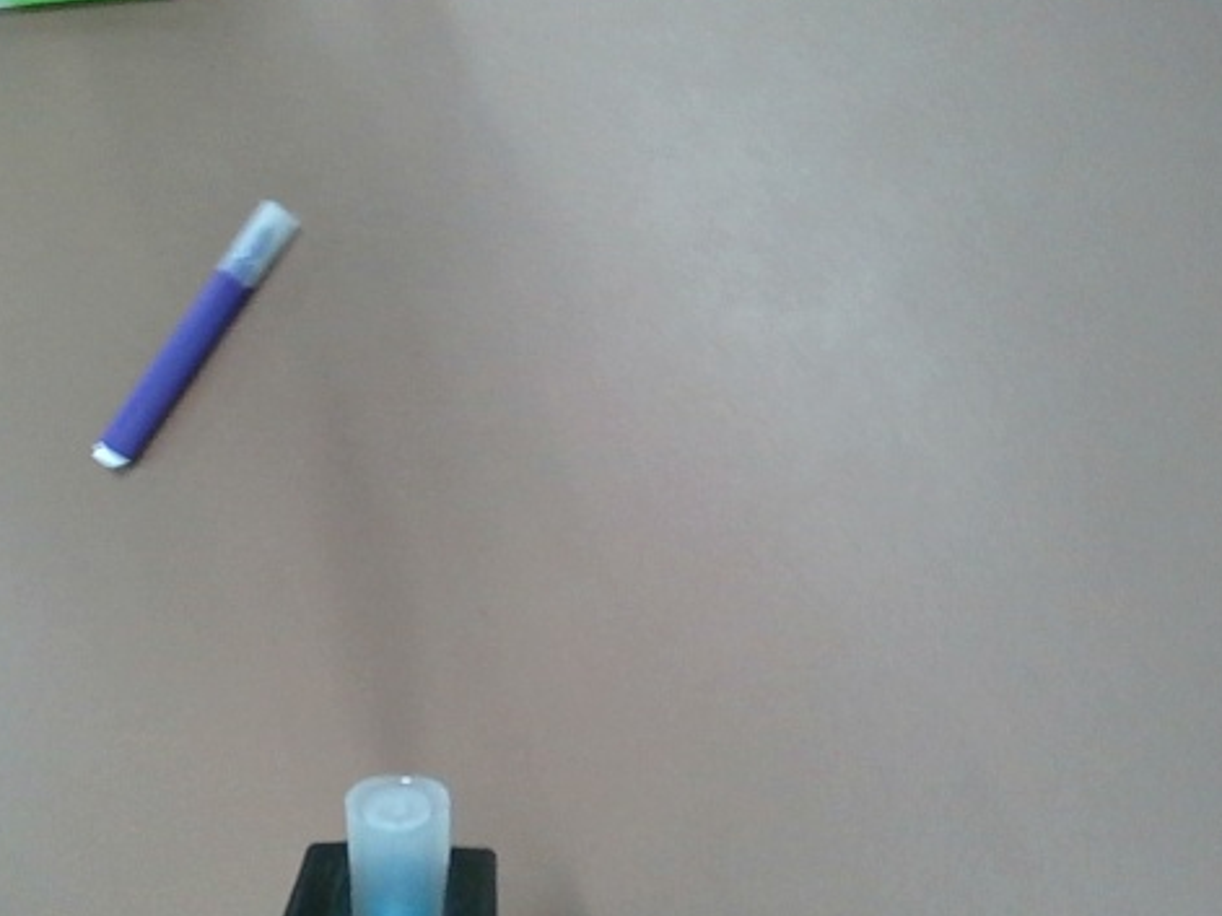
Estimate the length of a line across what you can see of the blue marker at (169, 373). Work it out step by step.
Physical size ~ 13.4 cm
Edges: (105, 467), (284, 208)
Size in pixels = sqrt((284 - 105)**2 + (467 - 208)**2) = 315 px
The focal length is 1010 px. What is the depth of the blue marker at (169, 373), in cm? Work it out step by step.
Distance from the camera = focal length * physical size / size in pixels = 1010 * 13.4 / 315 = 43.0 cm
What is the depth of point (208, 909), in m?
0.400
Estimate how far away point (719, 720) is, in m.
0.345
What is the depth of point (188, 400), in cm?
43.3
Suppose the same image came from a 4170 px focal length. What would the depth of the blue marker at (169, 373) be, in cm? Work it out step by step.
Distance from the camera = focal length * physical size / size in pixels = 4170 * 13.4 / 315 = 177.4 cm
